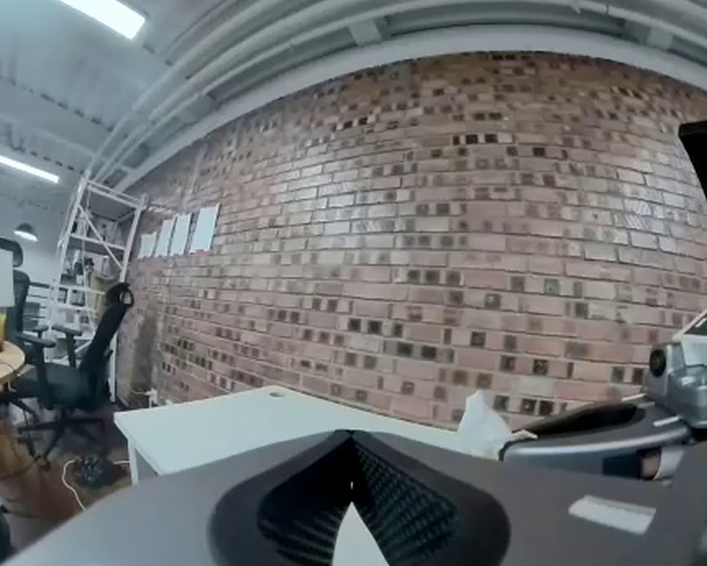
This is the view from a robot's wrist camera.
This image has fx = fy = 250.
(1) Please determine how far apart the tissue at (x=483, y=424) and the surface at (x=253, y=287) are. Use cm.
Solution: 109.4 cm
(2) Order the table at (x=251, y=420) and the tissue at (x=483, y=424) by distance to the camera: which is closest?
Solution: the tissue
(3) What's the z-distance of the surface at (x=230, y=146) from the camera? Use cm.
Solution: 145.9 cm
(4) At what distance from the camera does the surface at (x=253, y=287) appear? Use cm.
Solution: 108.1 cm
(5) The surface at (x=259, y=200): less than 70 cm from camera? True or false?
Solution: false
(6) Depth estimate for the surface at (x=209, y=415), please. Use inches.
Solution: 20.4 in
